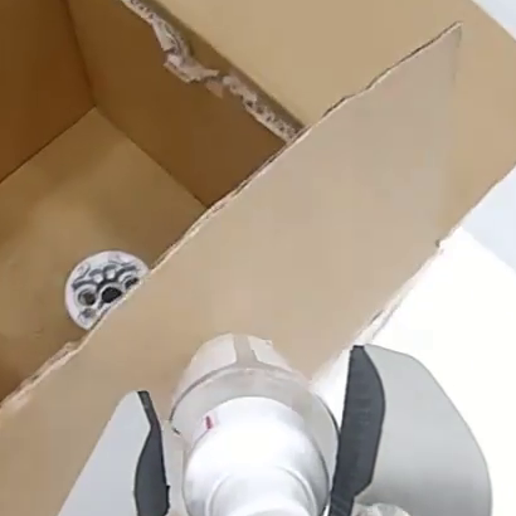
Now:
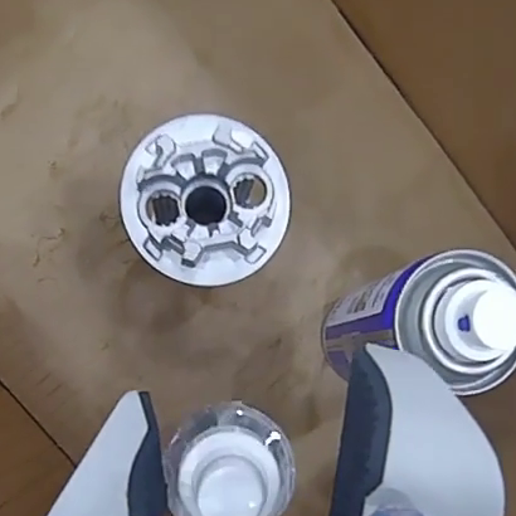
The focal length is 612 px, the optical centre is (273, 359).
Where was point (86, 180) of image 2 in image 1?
[56, 300]
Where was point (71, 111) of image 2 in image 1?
[47, 264]
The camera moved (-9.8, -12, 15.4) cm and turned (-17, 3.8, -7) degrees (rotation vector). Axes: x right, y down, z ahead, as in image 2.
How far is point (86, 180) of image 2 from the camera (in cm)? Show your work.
Match in image 1: (56, 300)
Lens distortion: small
With the camera's turn undone = (56, 300) rotated by (17, -3.8, 7) degrees = (10, 68)
Shift in y = 68 - 180 = -112 px
Pixels from centre = 68 - 359 = -291 px
Depth = (focal length * move down - pixels from centre * move ahead) / shift = (612 * (-12) - (-291) * 15.4) / (-112) = (-7344 - (-4481.4)) / (-112) = -2862.6 / (-112) = 25.6 cm
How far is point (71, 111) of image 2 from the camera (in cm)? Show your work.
Match in image 1: (47, 264)
Lens distortion: too large to triangulate
Estimated depth ~ 25.7 cm
